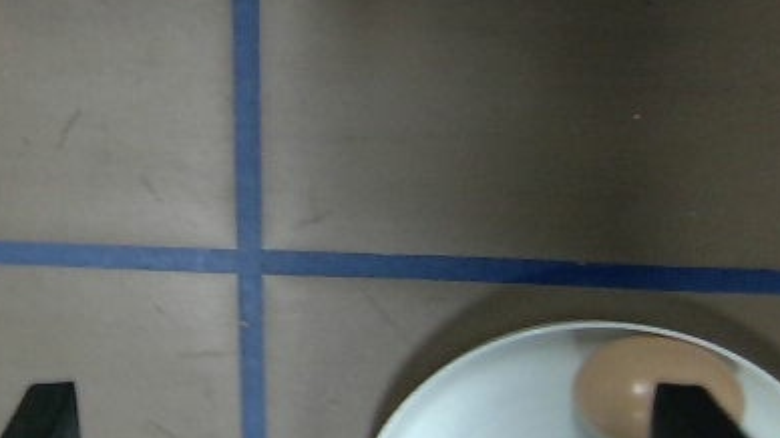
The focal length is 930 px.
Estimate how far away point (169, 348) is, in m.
0.370
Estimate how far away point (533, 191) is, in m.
0.339
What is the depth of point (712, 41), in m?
0.321
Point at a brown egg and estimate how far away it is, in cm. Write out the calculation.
Location: (620, 374)
Opposite edges: (579, 413), (726, 363)
Span in pixels = √((726 − 579)² + (413 − 363)²) = 155 px
Physical span ≈ 5.2 cm
Depth = focal length × physical span ÷ span in pixels = 930 × 5.2 ÷ 155 = 31.2 cm
